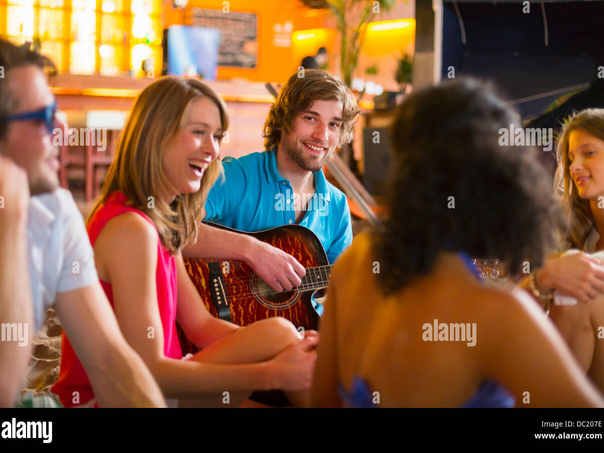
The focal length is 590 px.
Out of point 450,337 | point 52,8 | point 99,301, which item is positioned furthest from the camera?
point 52,8

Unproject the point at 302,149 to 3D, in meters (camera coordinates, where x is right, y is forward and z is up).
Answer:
(0.00, 1.99, 0.26)

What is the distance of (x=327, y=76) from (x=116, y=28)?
668 centimetres

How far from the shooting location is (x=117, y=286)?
114cm

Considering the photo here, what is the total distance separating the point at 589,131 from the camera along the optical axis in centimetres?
165

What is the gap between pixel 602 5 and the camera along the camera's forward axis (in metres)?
2.62

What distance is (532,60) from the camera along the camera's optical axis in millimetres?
2735

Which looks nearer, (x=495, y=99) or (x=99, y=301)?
(x=495, y=99)

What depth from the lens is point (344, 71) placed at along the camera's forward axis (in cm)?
527

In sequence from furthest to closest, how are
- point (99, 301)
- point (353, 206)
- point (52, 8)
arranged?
point (52, 8)
point (353, 206)
point (99, 301)

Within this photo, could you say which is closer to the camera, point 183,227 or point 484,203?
point 484,203

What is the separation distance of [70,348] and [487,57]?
2330 millimetres

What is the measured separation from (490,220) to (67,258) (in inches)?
27.6

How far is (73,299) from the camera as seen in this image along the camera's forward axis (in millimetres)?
1029

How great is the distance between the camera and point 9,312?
0.93 metres

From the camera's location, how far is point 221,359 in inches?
52.1

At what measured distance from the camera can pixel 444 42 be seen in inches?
109

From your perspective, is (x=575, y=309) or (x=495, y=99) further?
(x=575, y=309)

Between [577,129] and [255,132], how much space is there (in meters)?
4.16

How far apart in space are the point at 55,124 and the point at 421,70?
2198 millimetres

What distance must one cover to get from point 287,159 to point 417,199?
122 cm

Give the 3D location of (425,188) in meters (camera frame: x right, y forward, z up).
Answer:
(0.18, 0.85, 0.05)

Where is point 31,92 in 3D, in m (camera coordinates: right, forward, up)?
(-0.46, 1.00, 0.23)
